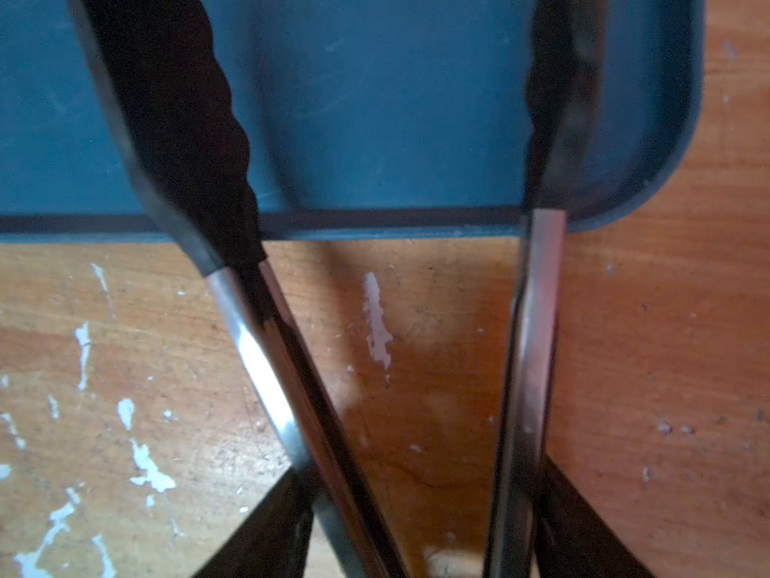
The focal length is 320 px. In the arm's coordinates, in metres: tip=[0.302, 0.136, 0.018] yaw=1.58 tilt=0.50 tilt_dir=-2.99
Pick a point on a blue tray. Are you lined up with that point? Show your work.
Blue tray: pixel (379, 109)
Spot straight below the gripper: (426, 455)
Offset right in the picture ~ -0.014 m
Offset up in the picture ~ 0.100 m
Picture right, in the arm's axes = (cos(yaw), sin(yaw)) = (cos(1.58), sin(1.58)) = (-0.009, 1.000)
Picture up, in the arm's axes = (-sin(yaw), cos(yaw)) = (-1.000, -0.009)
Move = offset right * picture right + offset up * picture up = -0.014 * (-0.009, 1.000) + 0.100 * (-1.000, -0.009) = (-0.100, -0.015) m
Target = tip + move = (0.302, 0.136) + (-0.100, -0.015) = (0.202, 0.121) m
Length of the move = sqrt((-0.100)**2 + (-0.015)**2) = 0.101 m
Lined up (within 0.02 m)? 0.101 >= 0.02, so no
